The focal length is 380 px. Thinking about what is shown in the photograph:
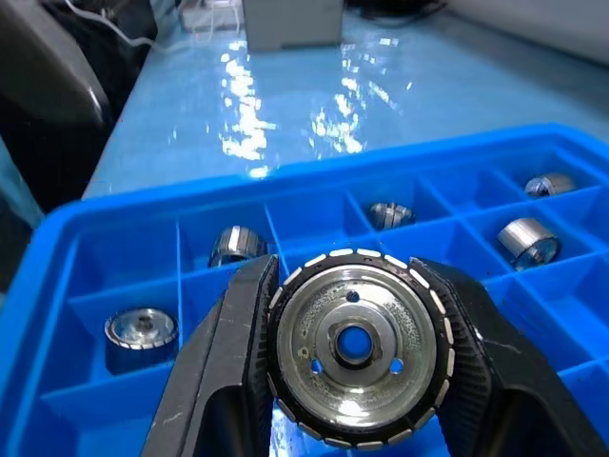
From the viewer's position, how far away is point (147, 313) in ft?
0.604

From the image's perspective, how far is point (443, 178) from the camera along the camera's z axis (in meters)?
0.252

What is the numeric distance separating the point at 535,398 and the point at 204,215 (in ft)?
0.619

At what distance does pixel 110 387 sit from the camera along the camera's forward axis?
147 mm

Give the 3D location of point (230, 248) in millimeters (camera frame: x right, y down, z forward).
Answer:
(-38, 10, 205)

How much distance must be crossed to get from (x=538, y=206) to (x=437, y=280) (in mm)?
194

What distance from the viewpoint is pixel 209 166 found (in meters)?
0.353

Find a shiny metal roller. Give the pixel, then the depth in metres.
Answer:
(354, 345), 0.076 metres

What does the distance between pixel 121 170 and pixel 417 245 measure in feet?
0.928

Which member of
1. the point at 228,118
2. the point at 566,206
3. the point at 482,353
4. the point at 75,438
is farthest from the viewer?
the point at 228,118

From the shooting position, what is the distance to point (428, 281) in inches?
3.14

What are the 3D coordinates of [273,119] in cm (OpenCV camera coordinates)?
(-3.1, -12.9, 43.1)

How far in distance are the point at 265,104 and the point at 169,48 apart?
1.207 ft

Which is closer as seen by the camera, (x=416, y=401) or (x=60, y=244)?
(x=416, y=401)

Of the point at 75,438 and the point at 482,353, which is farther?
the point at 75,438

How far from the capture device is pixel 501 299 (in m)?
0.193

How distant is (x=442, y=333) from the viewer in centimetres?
7.2

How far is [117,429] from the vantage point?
15.3 centimetres
